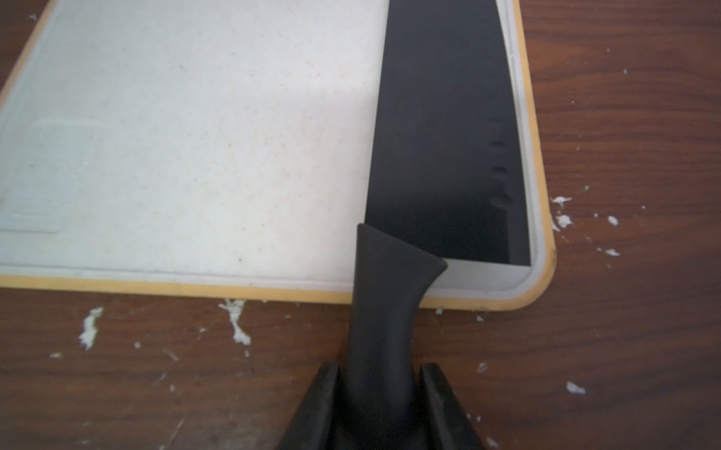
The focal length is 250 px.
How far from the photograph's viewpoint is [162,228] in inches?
4.39

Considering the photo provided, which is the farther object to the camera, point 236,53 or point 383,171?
point 236,53

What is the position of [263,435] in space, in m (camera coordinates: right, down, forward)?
(-0.040, 0.074, 0.095)

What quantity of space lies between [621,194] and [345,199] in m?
0.139

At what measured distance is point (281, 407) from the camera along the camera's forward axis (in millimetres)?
98

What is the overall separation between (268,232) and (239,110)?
63 mm

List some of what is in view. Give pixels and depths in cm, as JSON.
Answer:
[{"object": "table", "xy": [624, 117], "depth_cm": 14.0}, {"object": "black cleaver", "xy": [445, 136], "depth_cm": 12.2}, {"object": "cutting board", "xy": [194, 156], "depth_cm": 12.1}]

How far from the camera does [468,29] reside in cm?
14.3

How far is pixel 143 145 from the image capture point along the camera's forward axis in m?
0.122

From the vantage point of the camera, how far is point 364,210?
0.381ft

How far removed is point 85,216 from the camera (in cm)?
11.2

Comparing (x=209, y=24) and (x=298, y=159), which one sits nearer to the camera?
(x=298, y=159)

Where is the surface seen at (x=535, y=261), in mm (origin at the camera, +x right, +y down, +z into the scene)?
(74, 15, 112)

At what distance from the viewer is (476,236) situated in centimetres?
11.2

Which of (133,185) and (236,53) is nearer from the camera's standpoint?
(133,185)

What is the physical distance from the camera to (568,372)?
0.343ft

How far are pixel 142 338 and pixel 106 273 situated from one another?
0.030 meters

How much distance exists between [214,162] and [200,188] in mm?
13
